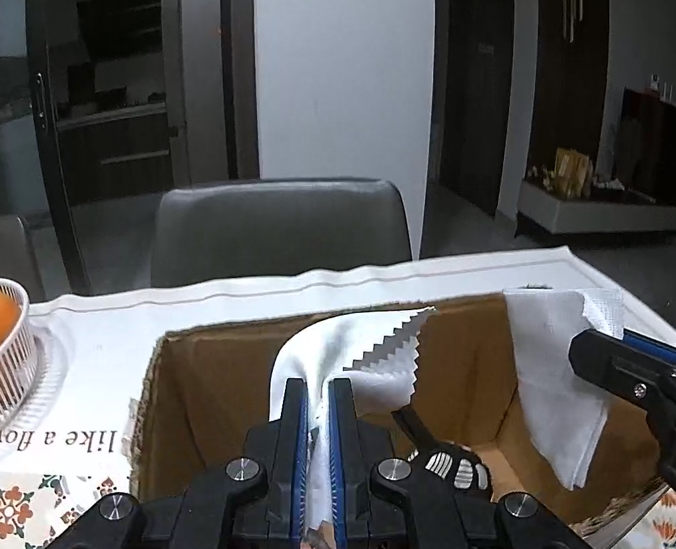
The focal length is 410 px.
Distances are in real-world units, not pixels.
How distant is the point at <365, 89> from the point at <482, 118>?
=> About 1921 mm apart.
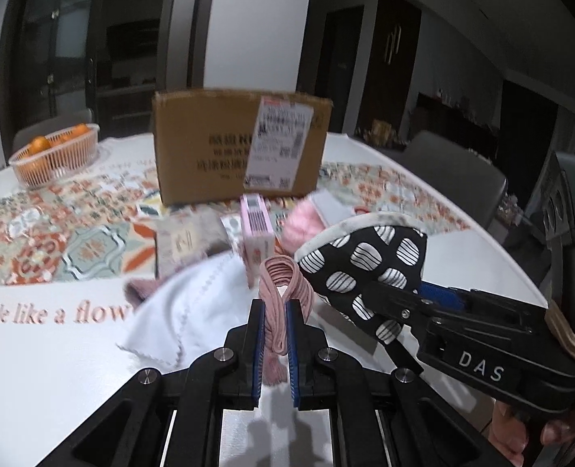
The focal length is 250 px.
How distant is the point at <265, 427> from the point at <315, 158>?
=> About 328 mm apart.
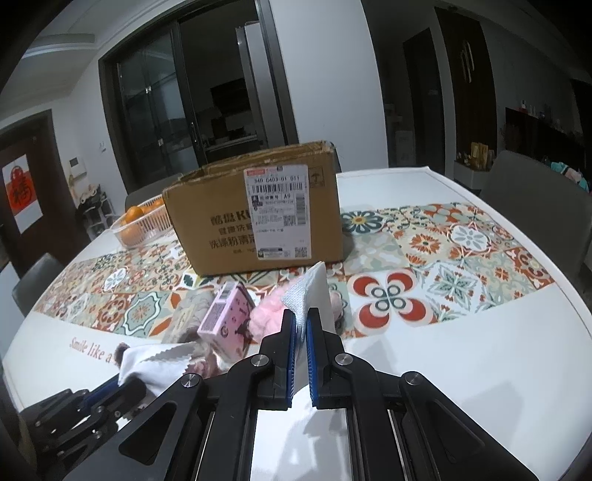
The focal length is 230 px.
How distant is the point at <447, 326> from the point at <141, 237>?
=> About 673 mm apart.
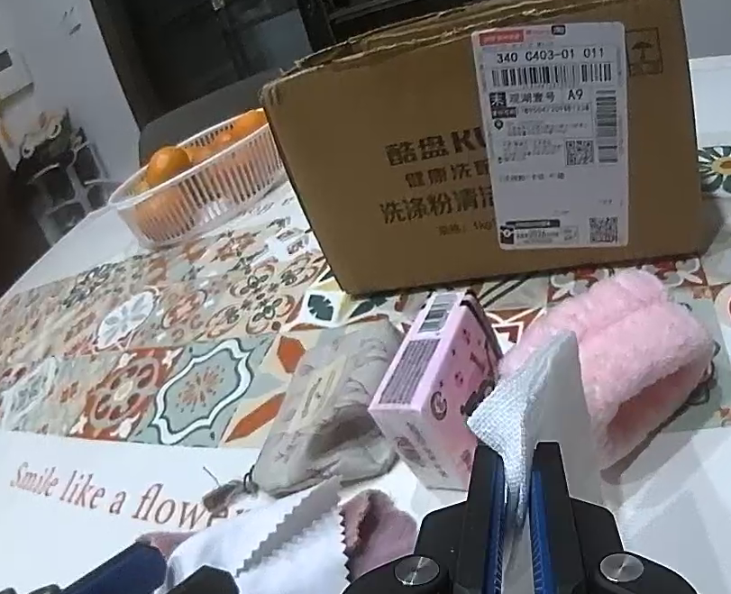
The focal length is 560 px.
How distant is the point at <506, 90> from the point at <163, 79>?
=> About 2043 mm apart.
